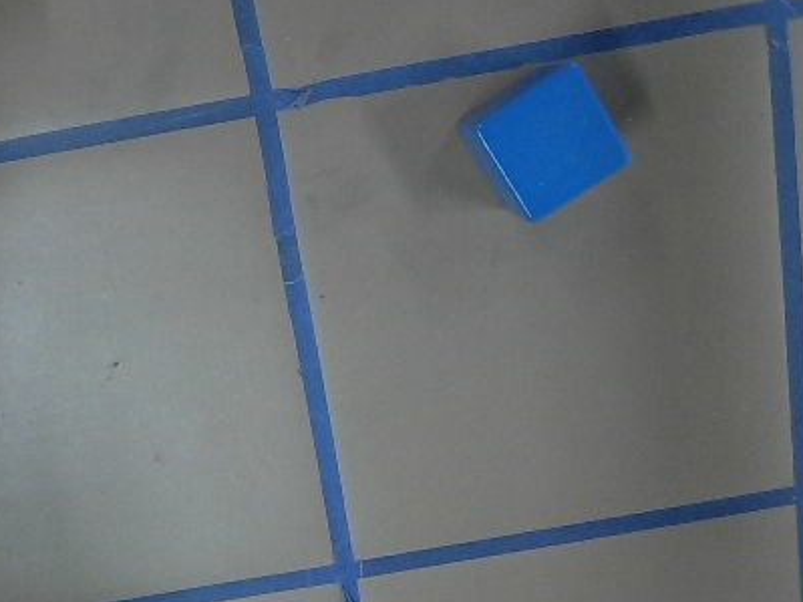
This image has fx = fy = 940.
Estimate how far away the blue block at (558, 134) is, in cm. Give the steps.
Actual size: about 5.2 cm
Endpoints: (489, 176), (602, 108)
Size in pixels = sqrt((602 - 489)^2 + (176 - 108)^2) = 132 px
Depth = focal length * actual size / size in pixels = 940 * 5.2 / 132 = 37.0 cm
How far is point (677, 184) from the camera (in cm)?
44.3
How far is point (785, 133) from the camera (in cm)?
43.8
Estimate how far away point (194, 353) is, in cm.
45.7
